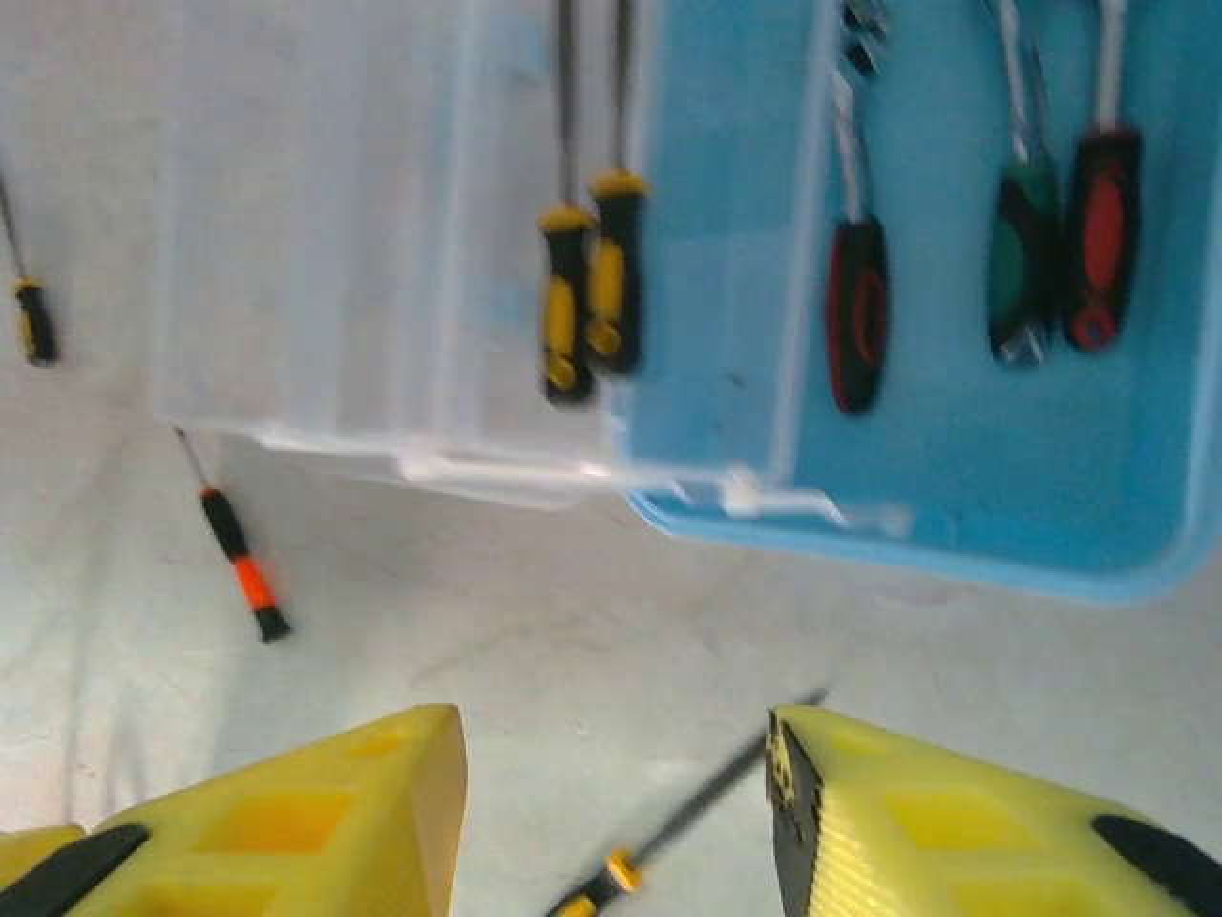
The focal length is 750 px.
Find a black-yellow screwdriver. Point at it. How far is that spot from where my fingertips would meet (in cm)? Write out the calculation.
Where the fingertips would meet: pixel (614, 744), depth ≈ 9.3 cm
Black-yellow screwdriver: pixel (617, 316), depth ≈ 21.7 cm
Ahead = object depth − fingertip depth = 21.7 − 9.3 = 12.4 cm
Right of the fingertips ≈ 0.3 cm
Down from the fingertips ≈ -7.7 cm
Distance = √(ahead² + right² + down²) = √(12.4² + 0.3² + (-7.7)²) = 14.6 cm
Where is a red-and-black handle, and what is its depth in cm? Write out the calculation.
Location: (860, 285)
Edges: (858, 222), (858, 413)
Size in pixels = 413 − 222 = 191 px
Actual size ≈ 6.5 cm
Distance = focal length × actual size / size in pixels = 750 × 6.5 / 191 = 25.5 cm
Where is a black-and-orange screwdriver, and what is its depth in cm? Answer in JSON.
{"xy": [218, 511], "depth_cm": 41.3}
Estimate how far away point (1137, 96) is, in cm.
23.2
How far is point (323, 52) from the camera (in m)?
0.383
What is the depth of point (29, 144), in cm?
49.7
